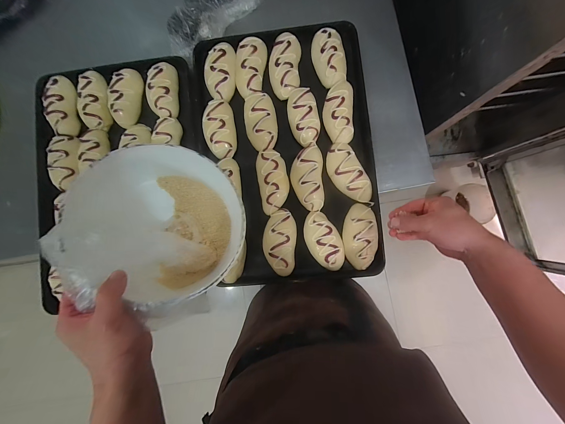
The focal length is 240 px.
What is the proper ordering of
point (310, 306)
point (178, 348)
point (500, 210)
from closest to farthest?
point (178, 348)
point (310, 306)
point (500, 210)

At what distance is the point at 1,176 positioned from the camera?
2.114ft

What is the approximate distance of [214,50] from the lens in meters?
0.569

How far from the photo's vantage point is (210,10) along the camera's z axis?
1.841ft

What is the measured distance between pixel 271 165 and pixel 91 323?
404 millimetres

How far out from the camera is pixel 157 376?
318 millimetres

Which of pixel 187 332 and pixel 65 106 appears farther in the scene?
pixel 65 106

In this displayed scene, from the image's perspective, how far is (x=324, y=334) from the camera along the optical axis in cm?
37.1

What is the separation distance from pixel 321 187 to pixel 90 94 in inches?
23.67

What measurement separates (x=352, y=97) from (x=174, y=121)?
0.432 meters

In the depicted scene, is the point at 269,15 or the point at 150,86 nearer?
the point at 150,86

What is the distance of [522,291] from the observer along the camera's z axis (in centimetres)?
29.3

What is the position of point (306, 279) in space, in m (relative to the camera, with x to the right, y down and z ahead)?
(0.058, 0.159, 0.564)

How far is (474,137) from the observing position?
3.711 ft

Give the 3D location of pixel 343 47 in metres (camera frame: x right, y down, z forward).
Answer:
(0.143, -0.387, 0.562)

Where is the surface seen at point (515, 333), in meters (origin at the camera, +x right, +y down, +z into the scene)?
(0.297, 0.154, 0.304)

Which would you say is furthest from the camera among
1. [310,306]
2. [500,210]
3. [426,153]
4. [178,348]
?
[500,210]

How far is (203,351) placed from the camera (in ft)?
1.283

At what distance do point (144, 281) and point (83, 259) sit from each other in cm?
7.2

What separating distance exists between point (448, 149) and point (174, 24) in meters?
1.190

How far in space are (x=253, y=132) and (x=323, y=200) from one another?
0.224 m

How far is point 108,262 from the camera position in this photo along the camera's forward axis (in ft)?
0.884

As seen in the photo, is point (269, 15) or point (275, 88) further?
point (269, 15)
